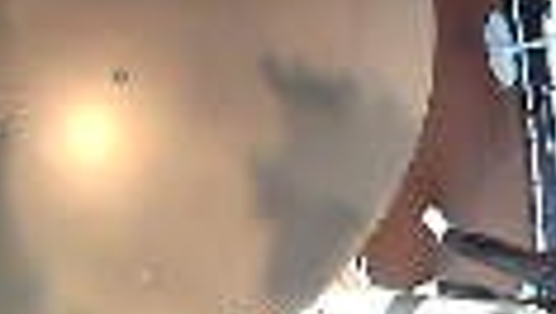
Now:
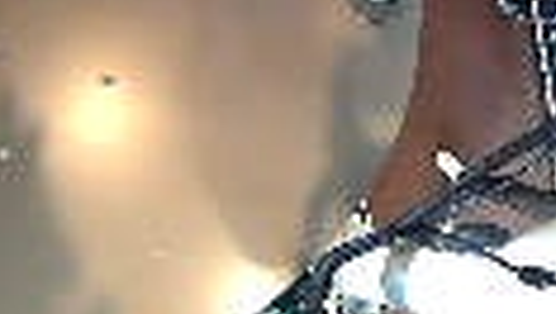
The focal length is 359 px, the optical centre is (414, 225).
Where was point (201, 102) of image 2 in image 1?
[211, 117]
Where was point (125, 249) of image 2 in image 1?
[107, 263]
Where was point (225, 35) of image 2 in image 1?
[244, 53]
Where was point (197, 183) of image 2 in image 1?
[195, 202]
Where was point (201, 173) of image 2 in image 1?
[201, 192]
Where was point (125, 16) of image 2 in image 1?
[146, 14]
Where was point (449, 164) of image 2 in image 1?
[436, 220]
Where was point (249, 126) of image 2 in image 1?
[257, 150]
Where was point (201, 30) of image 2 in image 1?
[221, 44]
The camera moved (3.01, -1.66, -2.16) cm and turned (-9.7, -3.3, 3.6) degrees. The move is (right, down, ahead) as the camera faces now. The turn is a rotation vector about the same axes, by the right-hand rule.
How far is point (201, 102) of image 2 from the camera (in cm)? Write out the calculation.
Match in image 1: (211, 117)
Lens distortion: too large to triangulate
Depth ≈ 30.2 cm
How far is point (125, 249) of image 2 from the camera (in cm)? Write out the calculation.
Match in image 1: (107, 263)
Lens distortion: too large to triangulate
Depth ≈ 26.3 cm
